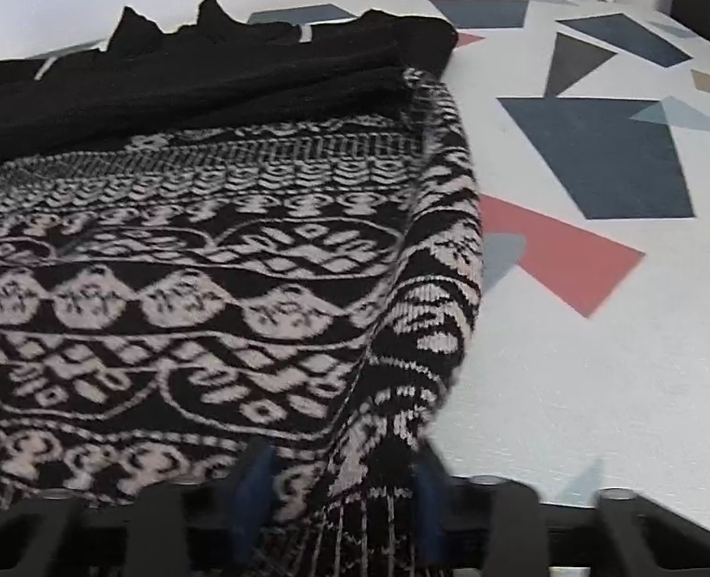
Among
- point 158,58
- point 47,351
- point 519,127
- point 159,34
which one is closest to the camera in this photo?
point 47,351

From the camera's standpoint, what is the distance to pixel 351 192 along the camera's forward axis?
0.280m

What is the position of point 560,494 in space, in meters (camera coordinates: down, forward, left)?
(0.059, 0.162, -0.060)

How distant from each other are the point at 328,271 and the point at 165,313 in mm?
65

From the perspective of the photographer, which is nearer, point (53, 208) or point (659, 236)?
point (659, 236)

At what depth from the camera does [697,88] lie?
15.66 inches

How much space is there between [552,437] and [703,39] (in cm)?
52.9

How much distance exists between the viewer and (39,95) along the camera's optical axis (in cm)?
38.3

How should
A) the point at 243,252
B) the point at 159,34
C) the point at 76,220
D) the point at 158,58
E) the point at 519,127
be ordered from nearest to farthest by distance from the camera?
the point at 243,252 < the point at 76,220 < the point at 519,127 < the point at 158,58 < the point at 159,34

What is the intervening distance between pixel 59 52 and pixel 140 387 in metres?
0.565

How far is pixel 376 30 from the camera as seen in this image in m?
0.401

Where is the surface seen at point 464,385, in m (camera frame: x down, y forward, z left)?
(0.032, 0.196, -0.036)

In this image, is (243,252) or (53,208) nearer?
(243,252)

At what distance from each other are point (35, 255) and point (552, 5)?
0.555m

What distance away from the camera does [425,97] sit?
1.008 ft

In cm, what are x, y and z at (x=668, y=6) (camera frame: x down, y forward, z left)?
(-34.3, 60.3, -37.9)

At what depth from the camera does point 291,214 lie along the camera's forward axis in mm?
270

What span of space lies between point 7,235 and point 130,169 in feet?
0.259

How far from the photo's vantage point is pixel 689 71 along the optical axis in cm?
42.5

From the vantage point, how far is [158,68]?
15.90 inches

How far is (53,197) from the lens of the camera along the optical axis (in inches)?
11.85

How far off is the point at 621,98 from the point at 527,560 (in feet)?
1.255

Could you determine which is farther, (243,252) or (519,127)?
(519,127)
